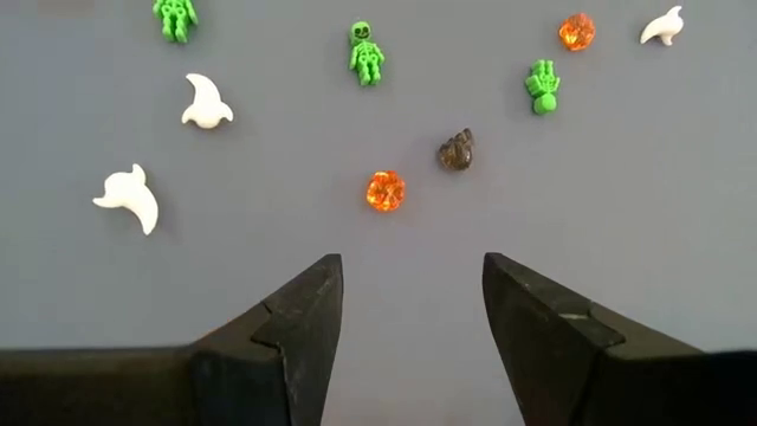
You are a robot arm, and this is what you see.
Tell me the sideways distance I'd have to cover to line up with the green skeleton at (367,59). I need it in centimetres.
left by 1.5
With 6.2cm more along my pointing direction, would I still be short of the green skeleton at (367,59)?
Yes
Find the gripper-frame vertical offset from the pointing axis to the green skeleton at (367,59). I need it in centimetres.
up by 6.1
